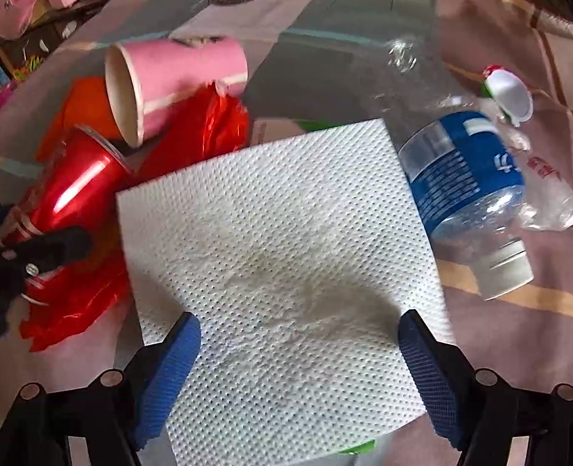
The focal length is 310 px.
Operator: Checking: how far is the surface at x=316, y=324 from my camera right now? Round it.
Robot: roughly 0.12 meters
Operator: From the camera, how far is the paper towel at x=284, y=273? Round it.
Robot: roughly 0.12 meters
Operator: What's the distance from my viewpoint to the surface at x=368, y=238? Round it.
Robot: roughly 0.13 meters
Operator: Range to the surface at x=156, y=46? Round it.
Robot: roughly 0.14 meters
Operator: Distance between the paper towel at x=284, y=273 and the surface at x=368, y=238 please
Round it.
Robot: roughly 0.04 meters
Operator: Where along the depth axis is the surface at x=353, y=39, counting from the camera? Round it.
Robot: roughly 0.25 meters
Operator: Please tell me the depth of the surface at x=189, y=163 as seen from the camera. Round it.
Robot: roughly 0.14 meters
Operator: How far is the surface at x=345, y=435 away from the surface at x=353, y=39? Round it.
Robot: roughly 0.31 meters
